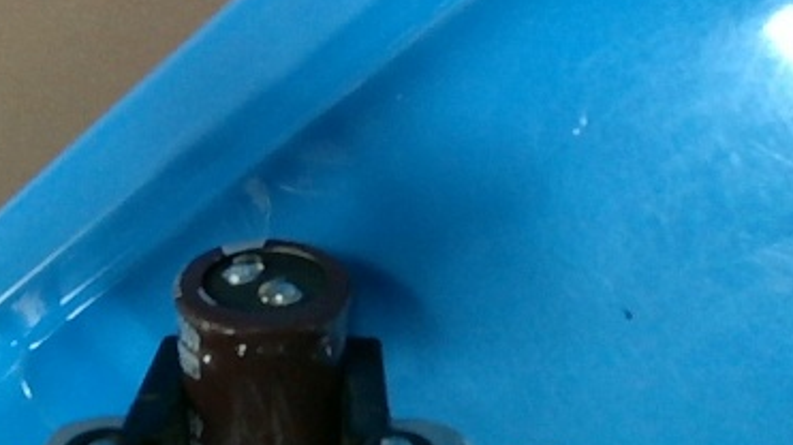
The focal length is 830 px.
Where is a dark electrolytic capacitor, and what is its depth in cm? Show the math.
Pixel: (263, 311)
Opposite edges: (191, 423), (338, 423)
Apparent size = 338 - 191 = 147 px
Real size ≈ 2.3 cm
Distance = focal length * real size / apparent size = 830 * 2.3 / 147 = 13.0 cm
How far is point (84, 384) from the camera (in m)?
0.181
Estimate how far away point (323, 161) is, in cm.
15.6
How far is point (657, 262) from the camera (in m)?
0.147
